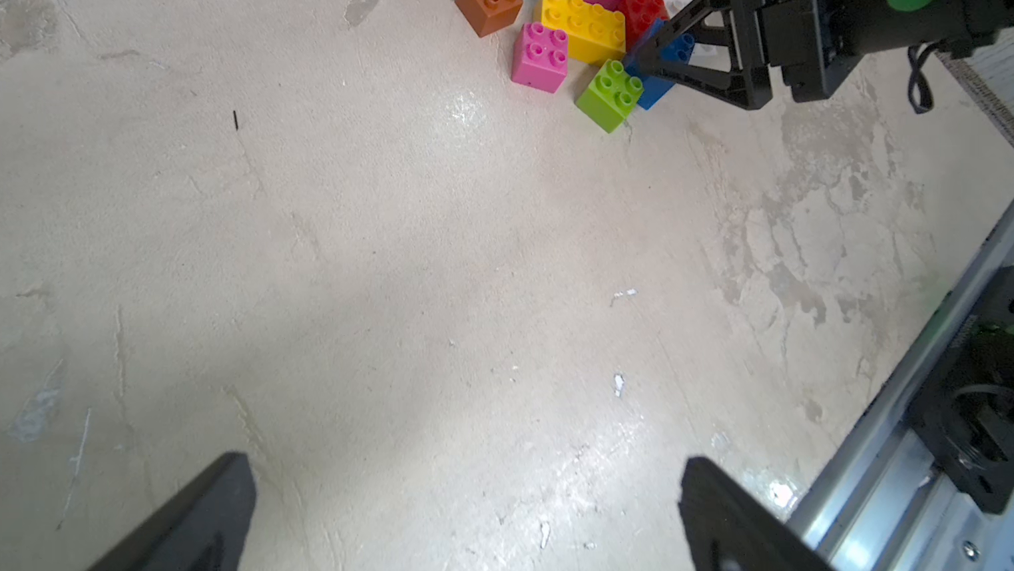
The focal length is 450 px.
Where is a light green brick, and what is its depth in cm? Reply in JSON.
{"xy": [609, 98], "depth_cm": 28.7}
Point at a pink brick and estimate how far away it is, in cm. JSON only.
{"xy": [538, 71], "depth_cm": 28.3}
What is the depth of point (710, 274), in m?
0.285
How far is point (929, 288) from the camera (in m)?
0.337
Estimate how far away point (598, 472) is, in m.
0.224
